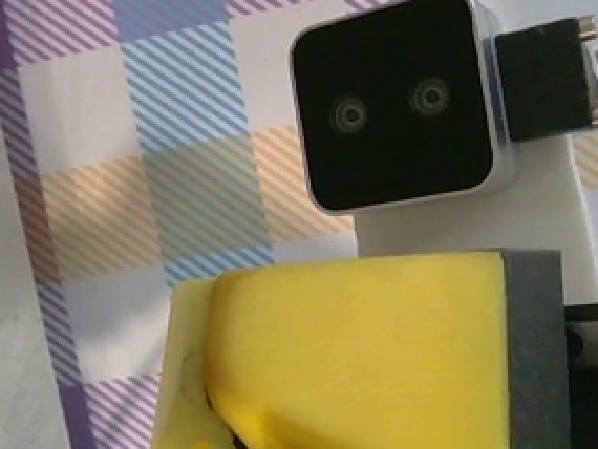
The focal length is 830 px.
<question>Tell me how far into the scene the point at (13,202) sits, measured from the camera. (Unit: cm)</question>
<answer>Roughly 56.8 cm.</answer>
<question>Tell me how far into the scene the point at (112,112) sits, measured from the camera. (Unit: cm)</question>
<answer>Roughly 64.4 cm.</answer>
<question>Tell me how far into the scene the point at (269,391) sits, measured from the camera. (Unit: cm)</question>
<answer>Roughly 8.8 cm.</answer>
